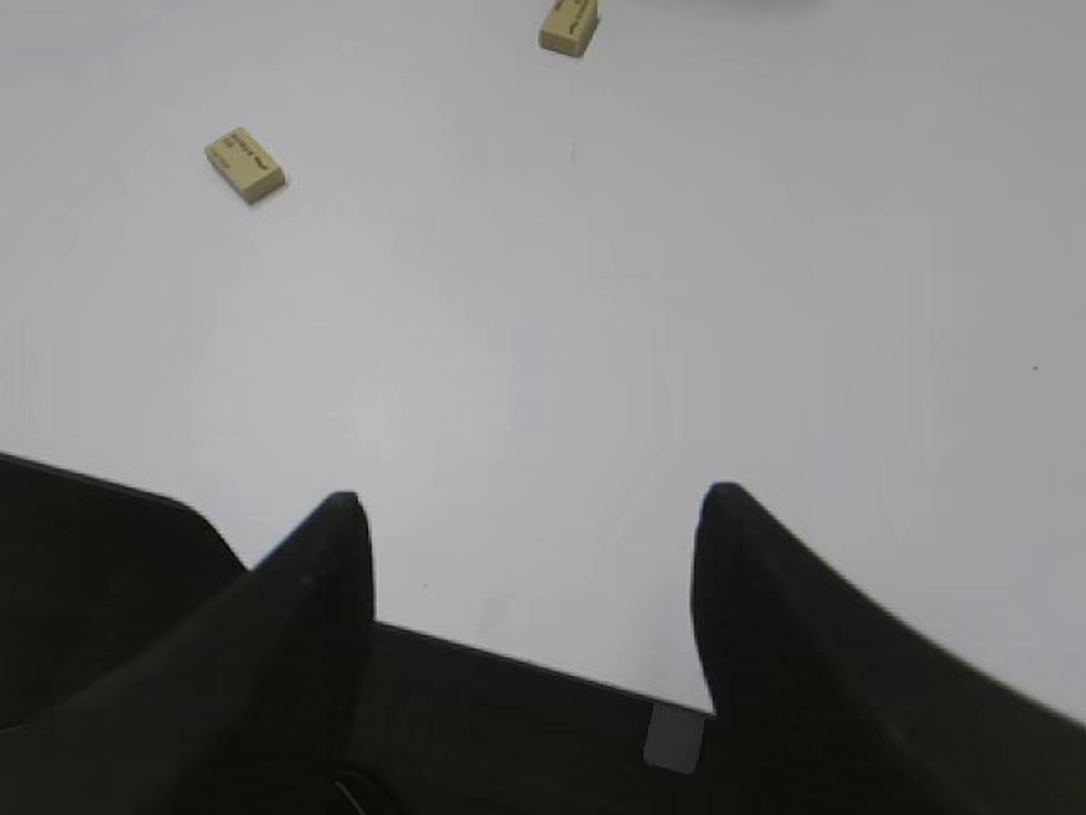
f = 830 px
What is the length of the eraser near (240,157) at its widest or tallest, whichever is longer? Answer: 3.3cm
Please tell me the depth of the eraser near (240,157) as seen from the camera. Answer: 38.0cm
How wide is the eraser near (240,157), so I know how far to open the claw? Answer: 2.2cm
